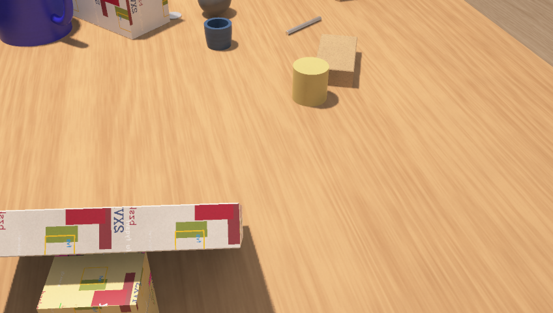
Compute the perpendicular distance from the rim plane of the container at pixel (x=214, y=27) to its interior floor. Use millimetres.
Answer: 24
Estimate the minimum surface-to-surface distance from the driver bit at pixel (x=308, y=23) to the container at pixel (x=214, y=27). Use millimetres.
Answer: 67
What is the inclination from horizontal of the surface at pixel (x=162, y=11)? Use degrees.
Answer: 90
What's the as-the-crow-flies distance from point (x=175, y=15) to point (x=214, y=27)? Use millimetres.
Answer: 86
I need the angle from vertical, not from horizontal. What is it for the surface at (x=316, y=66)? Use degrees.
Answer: 90
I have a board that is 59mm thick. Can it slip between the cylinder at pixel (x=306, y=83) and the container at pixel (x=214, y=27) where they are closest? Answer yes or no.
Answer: Yes
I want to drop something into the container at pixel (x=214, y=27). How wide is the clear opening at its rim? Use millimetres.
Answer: 24
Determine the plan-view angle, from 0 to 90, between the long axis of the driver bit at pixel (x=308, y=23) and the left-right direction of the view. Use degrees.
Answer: 46
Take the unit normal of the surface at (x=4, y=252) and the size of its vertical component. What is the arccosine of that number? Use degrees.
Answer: 46
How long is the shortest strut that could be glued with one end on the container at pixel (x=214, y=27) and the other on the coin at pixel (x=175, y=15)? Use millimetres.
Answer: 75
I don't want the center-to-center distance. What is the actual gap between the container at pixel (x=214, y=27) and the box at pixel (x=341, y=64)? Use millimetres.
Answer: 101
